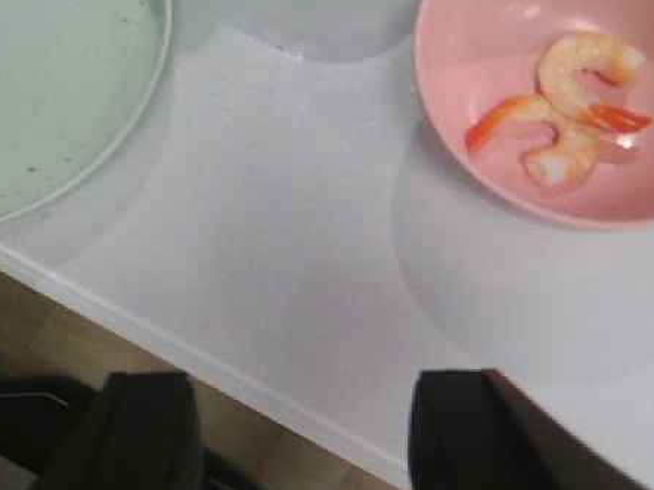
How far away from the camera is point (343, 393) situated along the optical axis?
0.30 m

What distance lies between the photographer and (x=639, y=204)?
276 mm

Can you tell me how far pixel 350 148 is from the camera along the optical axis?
1.058ft

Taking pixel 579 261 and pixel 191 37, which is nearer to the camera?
pixel 579 261

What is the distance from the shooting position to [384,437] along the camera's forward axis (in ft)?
0.96

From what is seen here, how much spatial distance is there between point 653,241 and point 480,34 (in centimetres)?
11.3

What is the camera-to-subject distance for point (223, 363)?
0.985ft

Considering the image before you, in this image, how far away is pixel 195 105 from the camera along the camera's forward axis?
32.6 centimetres

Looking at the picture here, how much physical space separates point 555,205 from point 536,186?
0.036 feet

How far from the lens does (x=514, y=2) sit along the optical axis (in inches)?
12.22

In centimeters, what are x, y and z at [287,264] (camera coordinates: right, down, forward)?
(-1.7, 0.9, 31.0)

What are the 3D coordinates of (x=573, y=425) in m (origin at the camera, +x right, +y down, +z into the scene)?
(0.097, 0.071, 0.296)

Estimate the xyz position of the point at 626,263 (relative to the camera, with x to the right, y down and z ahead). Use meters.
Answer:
(0.124, 0.008, 0.311)

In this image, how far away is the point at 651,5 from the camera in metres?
0.31

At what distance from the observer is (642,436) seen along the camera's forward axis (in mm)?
295

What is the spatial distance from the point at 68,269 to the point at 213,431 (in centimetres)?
77.3

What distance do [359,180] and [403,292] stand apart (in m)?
0.05

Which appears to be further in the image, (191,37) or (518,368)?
(191,37)

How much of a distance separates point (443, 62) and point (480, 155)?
4.2cm

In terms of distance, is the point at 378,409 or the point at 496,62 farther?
the point at 496,62

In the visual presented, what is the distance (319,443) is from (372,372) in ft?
0.12

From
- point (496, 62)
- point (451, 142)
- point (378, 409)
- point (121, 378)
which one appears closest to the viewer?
point (121, 378)

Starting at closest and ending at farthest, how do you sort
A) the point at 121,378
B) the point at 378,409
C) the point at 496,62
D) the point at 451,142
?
the point at 121,378 → the point at 451,142 → the point at 378,409 → the point at 496,62
